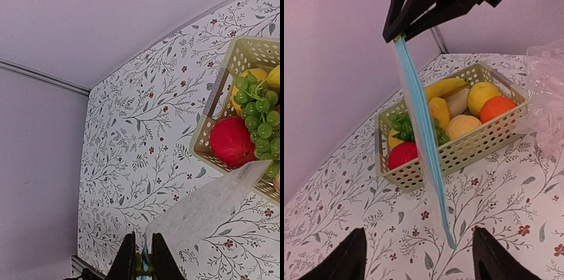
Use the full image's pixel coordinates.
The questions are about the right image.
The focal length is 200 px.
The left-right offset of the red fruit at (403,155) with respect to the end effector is 0.029m left.
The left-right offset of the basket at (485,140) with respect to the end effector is 0.111m right.
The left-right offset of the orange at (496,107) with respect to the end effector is 0.133m right.
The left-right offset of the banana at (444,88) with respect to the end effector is 0.050m right.
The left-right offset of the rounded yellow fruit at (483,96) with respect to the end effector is 0.125m right.
